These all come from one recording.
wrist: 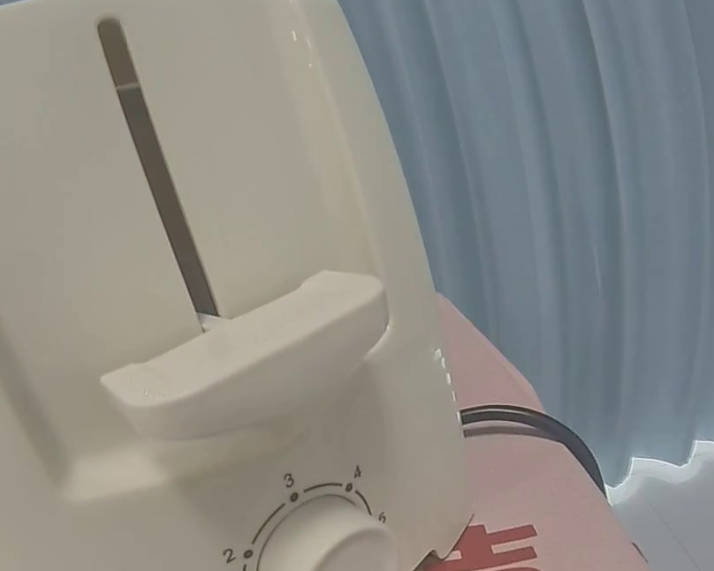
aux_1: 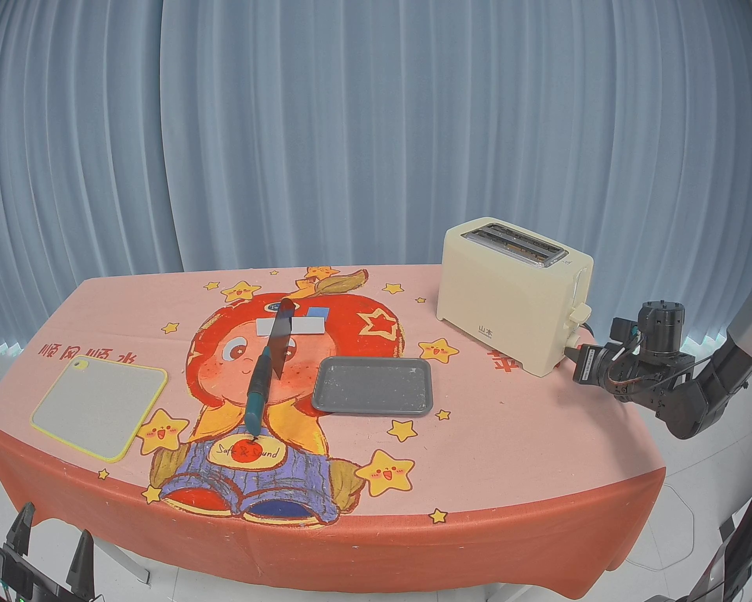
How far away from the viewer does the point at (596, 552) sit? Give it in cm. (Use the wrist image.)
11.8
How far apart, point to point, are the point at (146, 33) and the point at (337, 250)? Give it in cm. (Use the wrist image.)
5.6
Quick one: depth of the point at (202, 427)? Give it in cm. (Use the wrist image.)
6.1
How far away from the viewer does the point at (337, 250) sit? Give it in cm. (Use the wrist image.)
9.9
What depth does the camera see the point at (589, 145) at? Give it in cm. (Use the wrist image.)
90.0
